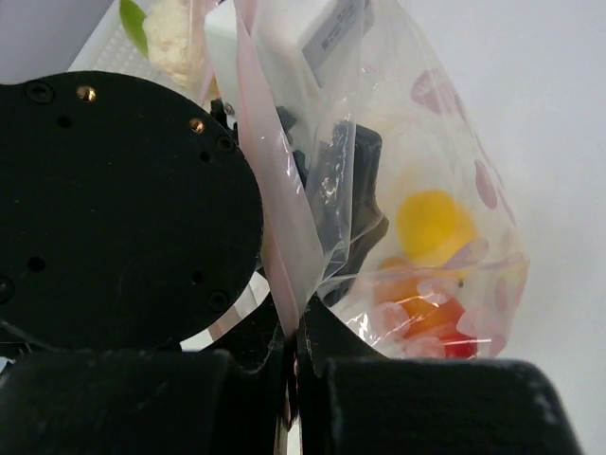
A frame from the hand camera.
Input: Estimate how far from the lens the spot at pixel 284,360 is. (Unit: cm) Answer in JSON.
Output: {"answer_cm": 8.2}
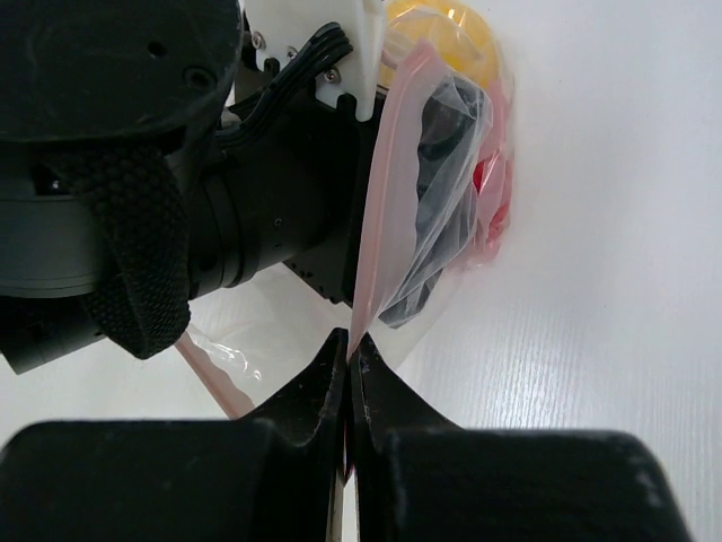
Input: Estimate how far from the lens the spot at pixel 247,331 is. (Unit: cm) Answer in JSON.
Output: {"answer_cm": 30.9}
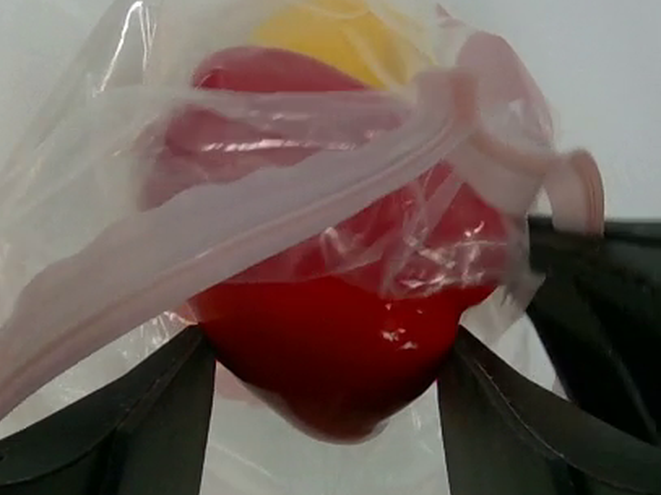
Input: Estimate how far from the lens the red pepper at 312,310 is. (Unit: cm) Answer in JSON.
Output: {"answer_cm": 12.4}
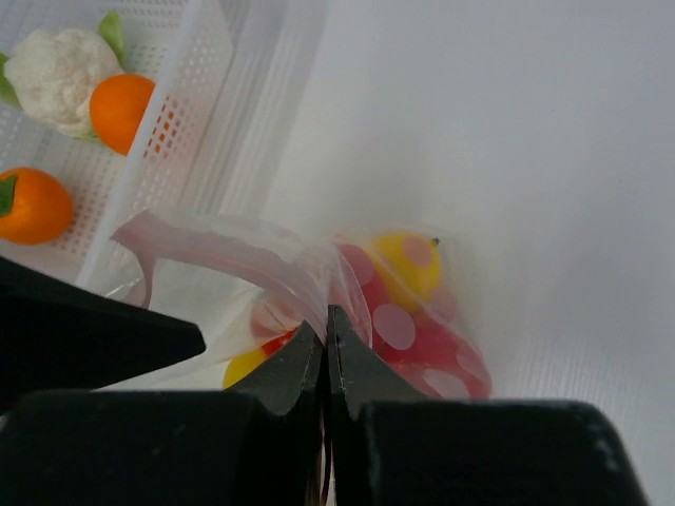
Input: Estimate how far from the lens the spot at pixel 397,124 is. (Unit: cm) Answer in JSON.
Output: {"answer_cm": 36.7}
